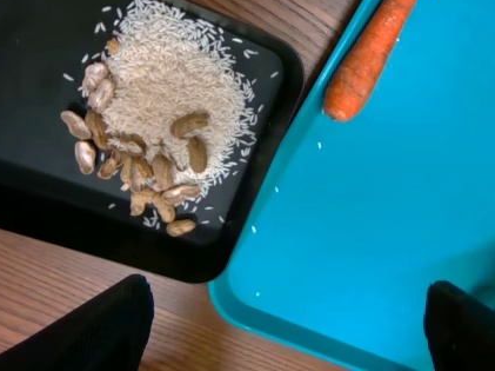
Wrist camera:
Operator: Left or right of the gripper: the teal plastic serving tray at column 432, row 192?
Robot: Right.
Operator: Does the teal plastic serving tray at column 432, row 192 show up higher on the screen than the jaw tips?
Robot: Yes.
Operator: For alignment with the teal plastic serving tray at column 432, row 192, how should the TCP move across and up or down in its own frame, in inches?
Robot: Right 4.6 inches, down 3.6 inches.
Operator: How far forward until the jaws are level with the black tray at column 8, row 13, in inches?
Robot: 7.6 inches.
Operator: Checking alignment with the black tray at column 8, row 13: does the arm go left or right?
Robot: Left.
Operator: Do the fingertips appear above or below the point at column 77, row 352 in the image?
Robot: Above.
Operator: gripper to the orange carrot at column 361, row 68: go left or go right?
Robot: Right.
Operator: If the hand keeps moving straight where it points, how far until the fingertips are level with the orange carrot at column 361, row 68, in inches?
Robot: 7.3 inches.
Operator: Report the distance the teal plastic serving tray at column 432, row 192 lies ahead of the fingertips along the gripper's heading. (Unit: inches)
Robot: 7.9 inches.
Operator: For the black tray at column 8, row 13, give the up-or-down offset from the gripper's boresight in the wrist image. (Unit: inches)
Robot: Up 1.9 inches.
